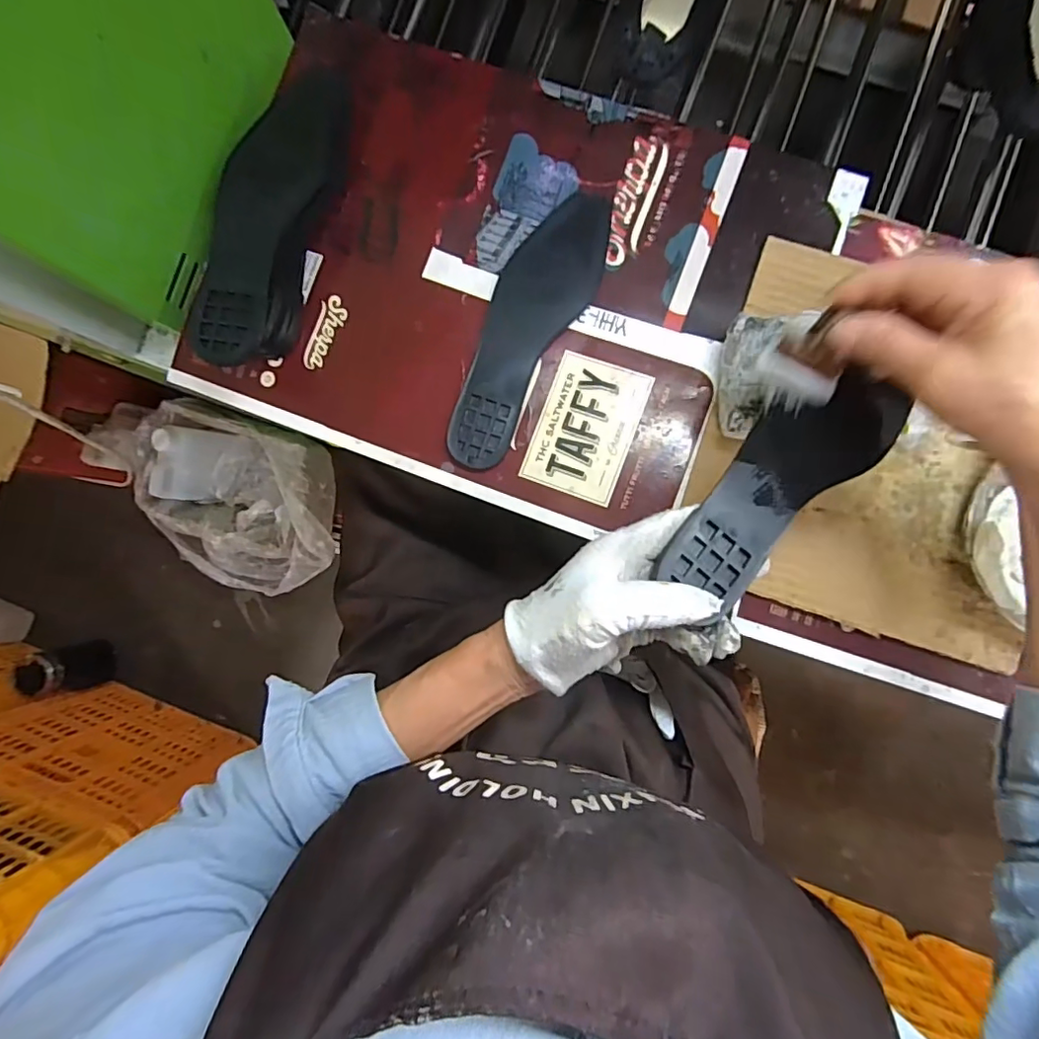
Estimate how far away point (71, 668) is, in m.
1.118
